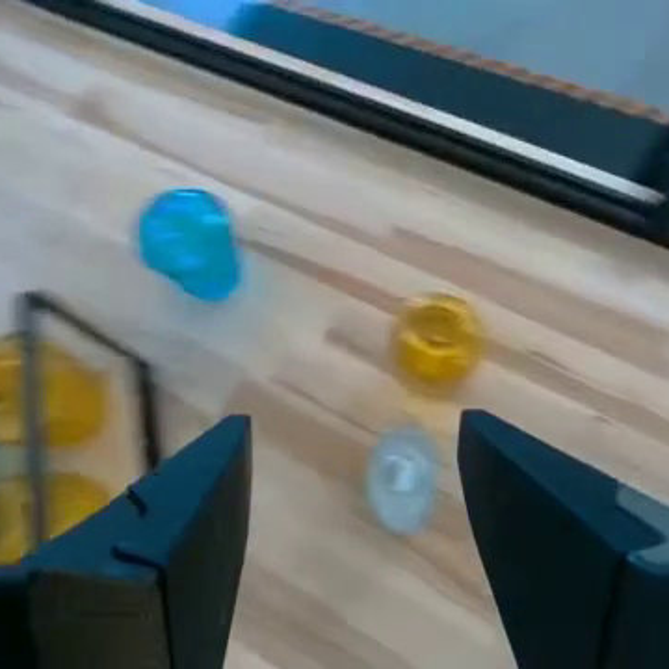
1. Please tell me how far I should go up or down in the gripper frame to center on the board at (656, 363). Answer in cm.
Down 12.0cm.
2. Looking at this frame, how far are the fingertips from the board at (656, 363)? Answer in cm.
~41.7cm.
